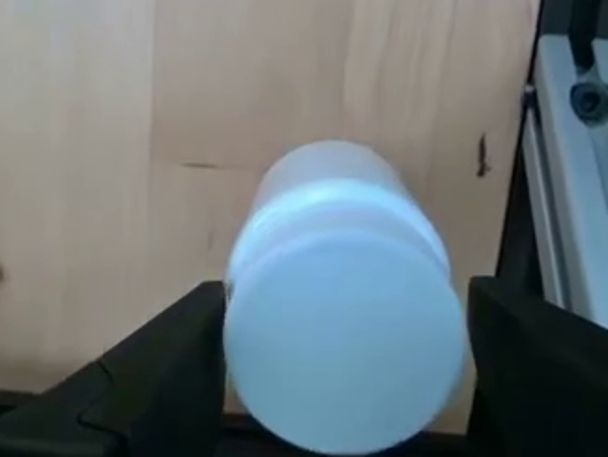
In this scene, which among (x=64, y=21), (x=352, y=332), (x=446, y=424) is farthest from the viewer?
(x=446, y=424)

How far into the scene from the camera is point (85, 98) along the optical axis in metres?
0.152

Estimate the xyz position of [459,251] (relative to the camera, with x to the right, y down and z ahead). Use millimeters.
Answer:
(41, 6, 163)

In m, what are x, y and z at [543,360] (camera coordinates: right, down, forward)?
(0.031, 0.017, 0.082)

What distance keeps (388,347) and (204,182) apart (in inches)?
3.18

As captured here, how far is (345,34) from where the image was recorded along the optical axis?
148mm

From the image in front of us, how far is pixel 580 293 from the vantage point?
119 mm

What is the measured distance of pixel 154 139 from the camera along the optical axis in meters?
0.155

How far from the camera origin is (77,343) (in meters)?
0.171

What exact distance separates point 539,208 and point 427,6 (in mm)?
55

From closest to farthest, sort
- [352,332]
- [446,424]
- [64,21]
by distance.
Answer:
[352,332]
[64,21]
[446,424]

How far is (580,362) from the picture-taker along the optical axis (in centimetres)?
7.4

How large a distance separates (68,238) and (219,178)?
0.147 feet

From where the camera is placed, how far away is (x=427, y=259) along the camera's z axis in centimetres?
9.2

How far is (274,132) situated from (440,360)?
0.079 meters

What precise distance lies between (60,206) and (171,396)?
0.338 feet

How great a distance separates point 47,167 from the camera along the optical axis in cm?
15.7

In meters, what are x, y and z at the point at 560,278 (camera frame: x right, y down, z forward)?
(0.052, 0.010, 0.125)

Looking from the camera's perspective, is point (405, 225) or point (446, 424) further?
point (446, 424)

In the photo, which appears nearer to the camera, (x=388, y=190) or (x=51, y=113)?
(x=388, y=190)

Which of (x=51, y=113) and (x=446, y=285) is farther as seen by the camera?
(x=51, y=113)

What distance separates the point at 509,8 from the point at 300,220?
8.8 centimetres

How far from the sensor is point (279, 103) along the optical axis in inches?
6.00
